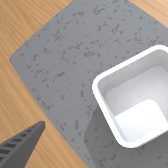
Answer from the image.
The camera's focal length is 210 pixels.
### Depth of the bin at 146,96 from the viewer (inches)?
11.4 in

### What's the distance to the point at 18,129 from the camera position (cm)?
33.9 cm

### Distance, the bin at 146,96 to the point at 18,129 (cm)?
21.7 cm

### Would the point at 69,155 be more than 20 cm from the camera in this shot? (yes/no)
yes

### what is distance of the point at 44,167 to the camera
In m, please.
0.306 m

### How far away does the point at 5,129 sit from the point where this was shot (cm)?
34.7 cm

